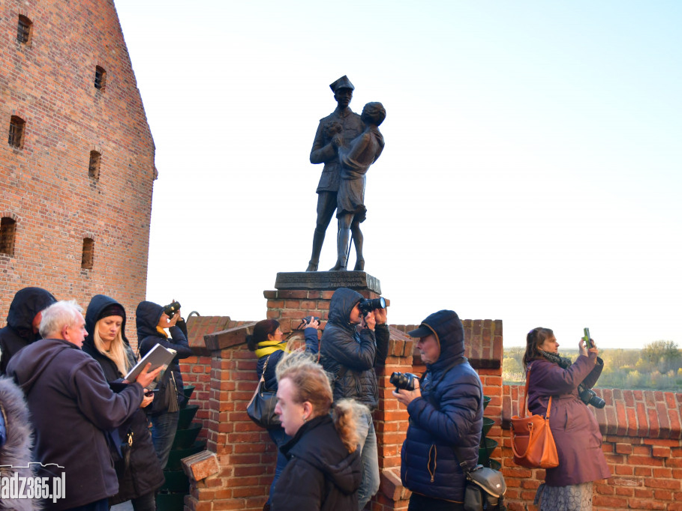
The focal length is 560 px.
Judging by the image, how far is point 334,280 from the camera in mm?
5273

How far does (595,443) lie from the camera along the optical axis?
391cm

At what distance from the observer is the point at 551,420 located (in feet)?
12.8

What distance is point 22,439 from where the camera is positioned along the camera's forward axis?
2.33 m

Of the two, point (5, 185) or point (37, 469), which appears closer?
point (37, 469)

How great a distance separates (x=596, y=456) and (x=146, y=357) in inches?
119

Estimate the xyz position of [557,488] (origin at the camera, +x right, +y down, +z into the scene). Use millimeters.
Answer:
(1473, 1589, 3866)

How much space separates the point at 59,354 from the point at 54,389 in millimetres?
166

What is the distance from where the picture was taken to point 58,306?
2836 millimetres

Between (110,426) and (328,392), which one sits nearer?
(328,392)

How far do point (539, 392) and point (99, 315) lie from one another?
117 inches

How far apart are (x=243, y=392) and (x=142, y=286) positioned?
15.0 metres

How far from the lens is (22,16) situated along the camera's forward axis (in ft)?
47.8

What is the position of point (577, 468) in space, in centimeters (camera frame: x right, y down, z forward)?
(157, 142, 378)

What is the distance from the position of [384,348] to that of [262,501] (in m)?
1.66

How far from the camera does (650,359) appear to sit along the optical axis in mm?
42933

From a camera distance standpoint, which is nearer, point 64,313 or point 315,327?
point 64,313

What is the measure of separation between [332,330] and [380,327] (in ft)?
1.75

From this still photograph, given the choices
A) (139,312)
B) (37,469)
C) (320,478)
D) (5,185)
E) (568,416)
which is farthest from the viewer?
(5,185)

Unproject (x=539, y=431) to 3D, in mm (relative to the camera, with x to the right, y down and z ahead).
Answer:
(1334, 1191, 3829)

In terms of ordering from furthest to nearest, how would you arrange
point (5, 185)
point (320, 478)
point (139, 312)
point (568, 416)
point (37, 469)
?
point (5, 185) > point (139, 312) > point (568, 416) > point (37, 469) > point (320, 478)

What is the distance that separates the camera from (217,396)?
4690mm

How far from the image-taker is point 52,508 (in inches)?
103
